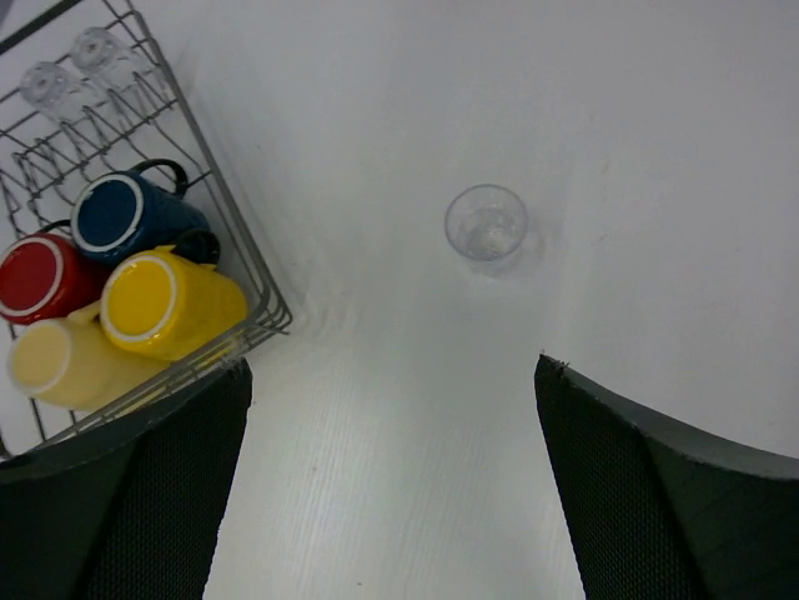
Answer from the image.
Looking at the image, is the red mug at pixel <48, 280> situated on the gripper's left or right?
left

sideways move needed to align with the dark blue mug at pixel <122, 215>, in cm? Use signs: + is right.
-22.5

How far ahead along the tool axis is the dark blue mug at pixel <122, 215> from the TCP, in cm?
23.6

distance gripper fingertips→the pale yellow mug at pixel <63, 363>, in cm?
32.3

